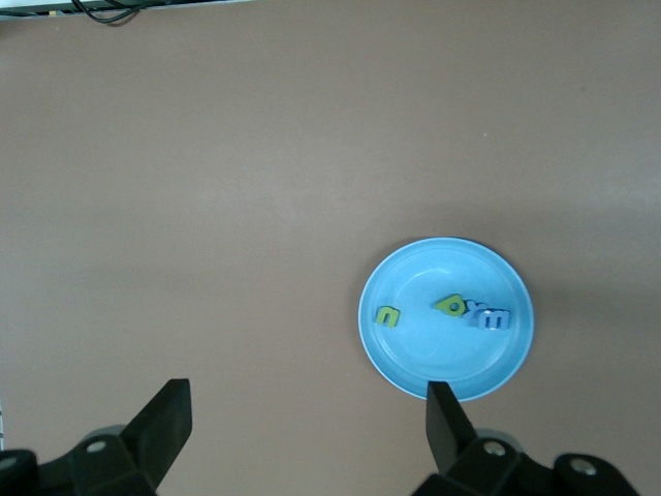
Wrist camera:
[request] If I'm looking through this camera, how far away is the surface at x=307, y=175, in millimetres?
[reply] Around 511 mm.
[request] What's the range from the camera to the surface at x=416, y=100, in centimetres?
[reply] Around 47.3 cm.
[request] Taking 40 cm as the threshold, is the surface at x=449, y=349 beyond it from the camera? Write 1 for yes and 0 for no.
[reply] 1
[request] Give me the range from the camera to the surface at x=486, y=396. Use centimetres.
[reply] Around 49.5 cm.
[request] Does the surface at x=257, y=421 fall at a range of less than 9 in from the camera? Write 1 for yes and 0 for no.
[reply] 0
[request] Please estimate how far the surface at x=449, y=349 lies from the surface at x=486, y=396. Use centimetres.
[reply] Around 7.5 cm.
